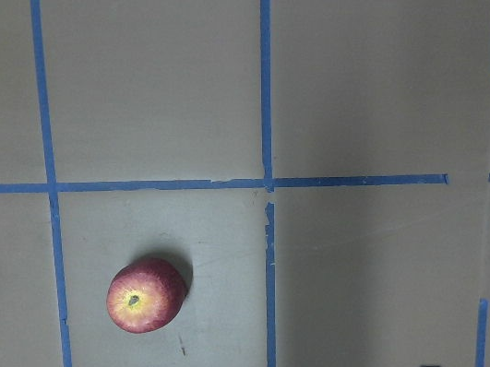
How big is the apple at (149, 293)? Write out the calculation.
Actual span ≈ 8.0 cm
Opposite edges: (112, 318), (178, 274)
Span in pixels = √((178 − 112)² + (318 − 274)²) = 79 px
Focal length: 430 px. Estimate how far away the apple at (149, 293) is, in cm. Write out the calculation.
Depth = focal length × actual span / span in pixels = 430 × 8.0 / 79 = 43.5 cm
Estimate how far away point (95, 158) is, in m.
0.47
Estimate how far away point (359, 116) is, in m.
0.45
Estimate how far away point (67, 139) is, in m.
0.47
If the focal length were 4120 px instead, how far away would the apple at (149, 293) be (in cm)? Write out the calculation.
Depth = focal length × actual span / span in pixels = 4120 × 8.0 / 79 = 417.2 cm
